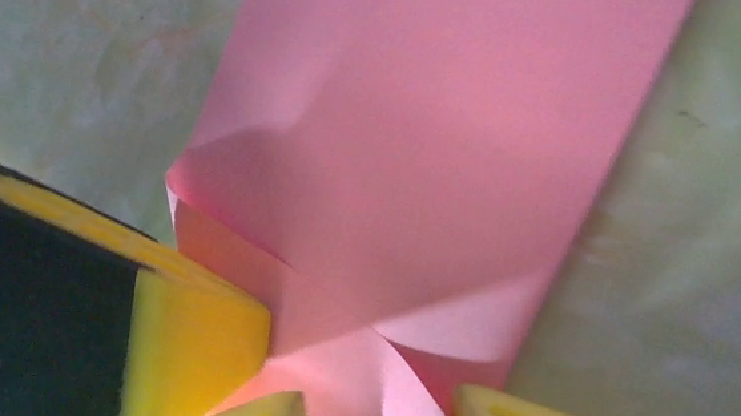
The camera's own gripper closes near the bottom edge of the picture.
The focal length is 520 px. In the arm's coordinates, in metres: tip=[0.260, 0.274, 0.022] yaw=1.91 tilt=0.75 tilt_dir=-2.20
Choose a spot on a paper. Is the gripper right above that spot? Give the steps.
Paper: pixel (442, 59)
Going straight down, the gripper lands at: (407, 399)
Error right in the image ≈ 0.012 m
Error up in the image ≈ 0.069 m
Image right, in the arm's axes = (cos(yaw), sin(yaw)) = (cos(1.91), sin(1.91)) = (-0.333, 0.943)
Image up, in the arm's axes = (-sin(yaw), cos(yaw)) = (-0.943, -0.333)
Move = error right · image right + error up · image up = 0.012 · (-0.333, 0.943) + 0.069 · (-0.943, -0.333) = (-0.069, -0.012) m
Target = tip + move = (0.260, 0.274) + (-0.069, -0.012) = (0.191, 0.262) m
Length of the move = √((-0.069)² + (-0.012)²) = 0.070 m
Lined up (within 0.02 m)? 0.070 ≥ 0.02, so no
